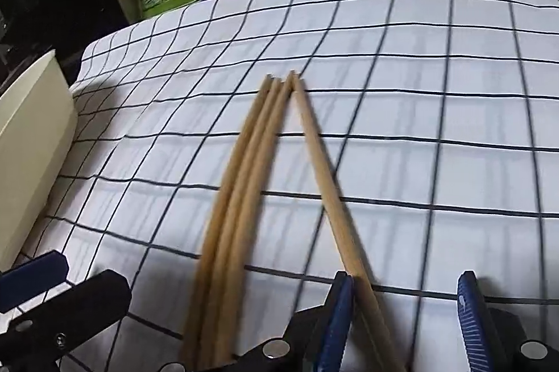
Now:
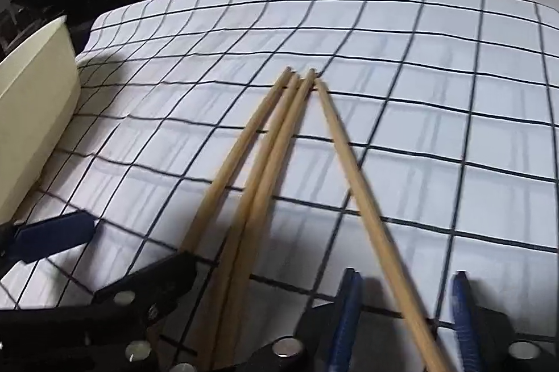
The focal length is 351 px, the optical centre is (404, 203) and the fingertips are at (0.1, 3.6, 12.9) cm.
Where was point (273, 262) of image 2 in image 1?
[265, 252]
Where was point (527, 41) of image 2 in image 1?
[498, 19]
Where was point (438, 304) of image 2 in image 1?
[422, 275]
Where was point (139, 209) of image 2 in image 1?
[142, 220]
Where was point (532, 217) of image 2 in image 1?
[510, 185]
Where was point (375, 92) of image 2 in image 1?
[352, 86]
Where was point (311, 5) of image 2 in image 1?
[288, 11]
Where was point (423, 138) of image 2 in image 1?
[400, 123]
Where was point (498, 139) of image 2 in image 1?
[473, 116]
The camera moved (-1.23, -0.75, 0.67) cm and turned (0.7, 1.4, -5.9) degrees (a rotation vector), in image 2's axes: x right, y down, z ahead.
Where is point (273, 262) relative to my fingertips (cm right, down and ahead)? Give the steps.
In image 1: (265, 252)
Lens distortion: too large to triangulate
Depth by eye ≈ 13.4 cm
Right of the camera ≈ -5.3 cm
Down from the camera ≈ 2.4 cm
Offset = (right, down, depth) − fingertips = (-5.3, 2.4, 13.4) − (0.1, 3.6, 12.9) = (-5.4, -1.2, 0.5) cm
Would the fingertips close on that exact spot? no
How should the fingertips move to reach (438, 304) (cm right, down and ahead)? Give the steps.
In image 1: (422, 275)
Lens distortion: small
With the camera's turn undone = (422, 275) rotated by (-0.7, -1.4, 5.9) degrees = (406, 280)
Parallax in x = 406 − 438 = -32 px
Pixels from centre = 406 − 404 = 2 px
Depth = (focal length × move right − pixels from centre × move ahead) / parallax = (351 × (-1.23) − 2 × 0.67) / (-32) = (-431.73 − 1.34) / (-32) = -433.07 / (-32) = 13.5 cm
Right of the camera = (x − centre x) × depth / focal length = (438 − 404) × 13.5 / 351 = 1.3 cm
Down from the camera = (y − centre y) × depth / focal length = (304 − 203) × 13.5 / 351 = 3.9 cm
Offset = (right, down, depth) − fingertips = (1.3, 3.9, 13.5) − (0.1, 3.6, 12.9) = (1.2, 0.3, 0.6) cm
Would the fingertips close on that exact spot? yes
